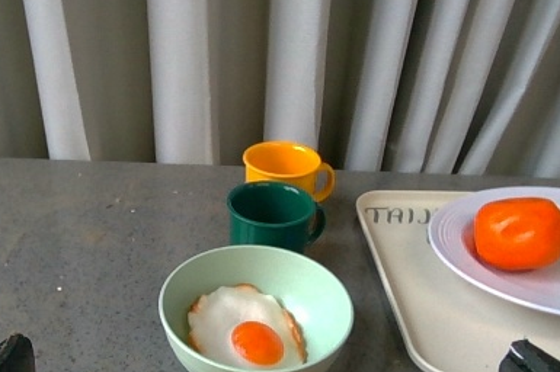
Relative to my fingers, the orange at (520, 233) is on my right.
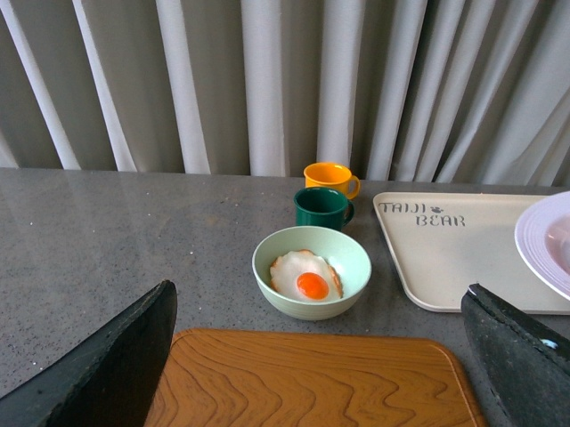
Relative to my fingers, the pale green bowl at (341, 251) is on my right.
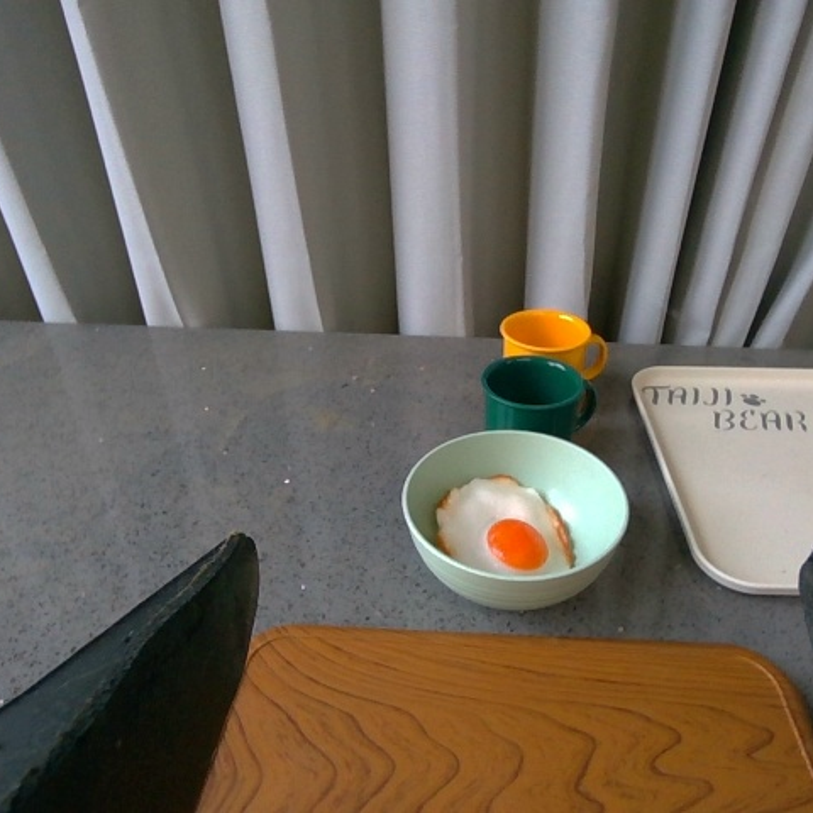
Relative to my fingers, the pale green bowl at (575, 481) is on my right.
